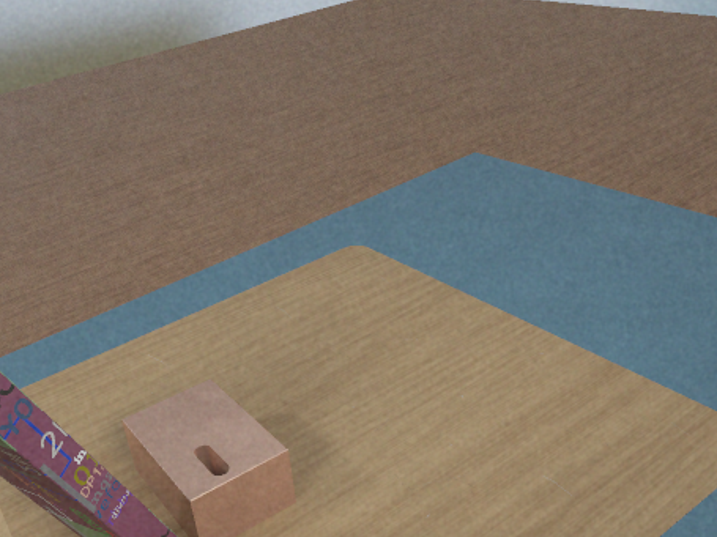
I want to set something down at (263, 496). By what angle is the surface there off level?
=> roughly 90 deg
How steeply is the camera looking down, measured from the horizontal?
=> roughly 28 deg
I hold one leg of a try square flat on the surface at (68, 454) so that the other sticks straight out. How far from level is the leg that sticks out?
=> roughly 0 deg
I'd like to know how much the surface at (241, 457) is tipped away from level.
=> roughly 0 deg
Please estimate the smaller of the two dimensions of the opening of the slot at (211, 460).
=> roughly 0.4 inches
